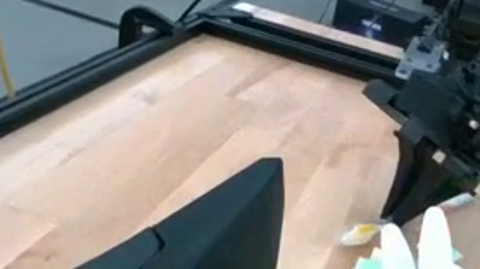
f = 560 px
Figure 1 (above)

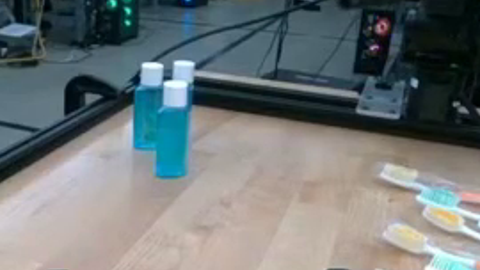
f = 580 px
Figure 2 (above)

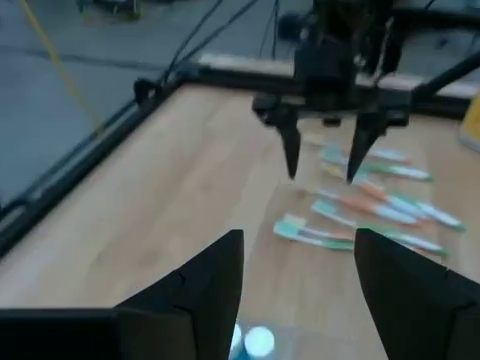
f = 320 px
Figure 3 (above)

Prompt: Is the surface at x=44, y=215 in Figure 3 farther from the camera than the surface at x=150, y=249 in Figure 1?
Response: yes

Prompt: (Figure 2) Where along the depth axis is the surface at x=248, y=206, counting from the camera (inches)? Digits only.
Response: 20.1

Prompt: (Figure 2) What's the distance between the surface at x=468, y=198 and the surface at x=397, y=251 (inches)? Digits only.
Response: 5.2

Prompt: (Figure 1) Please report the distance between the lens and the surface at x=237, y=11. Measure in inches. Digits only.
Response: 33.8

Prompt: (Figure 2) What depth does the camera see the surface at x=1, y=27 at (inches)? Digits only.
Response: 189.2

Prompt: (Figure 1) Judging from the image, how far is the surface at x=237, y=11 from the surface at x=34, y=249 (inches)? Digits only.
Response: 20.7

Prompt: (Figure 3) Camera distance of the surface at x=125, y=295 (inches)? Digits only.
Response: 15.0

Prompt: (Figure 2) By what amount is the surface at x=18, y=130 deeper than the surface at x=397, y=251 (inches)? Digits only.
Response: 101.3

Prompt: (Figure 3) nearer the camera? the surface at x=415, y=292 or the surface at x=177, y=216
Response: surface at x=415, y=292

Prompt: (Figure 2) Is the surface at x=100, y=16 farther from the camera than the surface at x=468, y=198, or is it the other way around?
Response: surface at x=100, y=16

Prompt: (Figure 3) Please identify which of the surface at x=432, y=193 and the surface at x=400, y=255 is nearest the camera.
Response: surface at x=400, y=255

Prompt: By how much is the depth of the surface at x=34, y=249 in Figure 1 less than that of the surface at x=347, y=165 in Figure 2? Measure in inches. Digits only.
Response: 7.8

